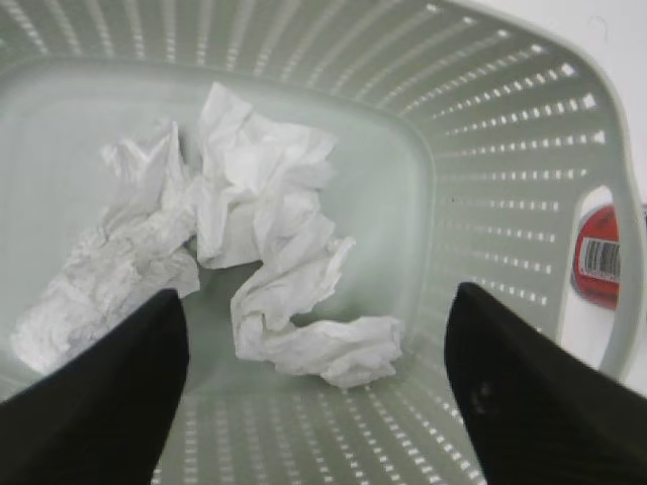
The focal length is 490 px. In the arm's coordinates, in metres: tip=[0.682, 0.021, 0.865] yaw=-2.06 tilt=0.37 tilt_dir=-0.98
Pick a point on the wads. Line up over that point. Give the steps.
Wads: at (272, 243)
Going straight down, the gripper lands at: (282, 268)
Offset right in the picture ≈ -0.003 m
Offset up in the picture ≈ 0.011 m
Picture right, in the arm's axes = (cos(yaw), sin(yaw)) = (cos(-2.06), sin(-2.06)) = (-0.470, -0.883)
Picture up, in the arm's axes = (-sin(yaw), cos(yaw)) = (0.883, -0.470)
Move = offset right * picture right + offset up * picture up = -0.003 * (-0.470, -0.883) + 0.011 * (0.883, -0.470) = (0.011, -0.003) m
Target = tip + move = (0.682, 0.021) + (0.011, -0.003) = (0.693, 0.018) m
Distance to move = sqrt(0.011^2 + (-0.003)^2) = 0.011 m
Lined up to begin with (within 0.02 m)? 0.011 < 0.02, so yes
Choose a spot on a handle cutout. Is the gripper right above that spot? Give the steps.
Handle cutout: at (601, 257)
Going straight down, the gripper lands at: (282, 268)
Offset right in the picture ≈ 0.147 m
Offset up in the picture ≈ -0.001 m
Picture right, in the arm's axes = (cos(yaw), sin(yaw)) = (cos(-2.06), sin(-2.06)) = (-0.470, -0.883)
Picture up, in the arm's axes = (-sin(yaw), cos(yaw)) = (0.883, -0.470)
Move = offset right * picture right + offset up * picture up = 0.147 * (-0.470, -0.883) + (-0.001) * (0.883, -0.470) = (-0.070, -0.129) m
Target = tip + move = (0.682, 0.021) + (-0.070, -0.129) = (0.612, -0.108) m
Distance to move = sqrt((-0.070)^2 + (-0.129)^2) = 0.147 m
Lined up (within 0.02 m)? 0.147 >= 0.02, so no
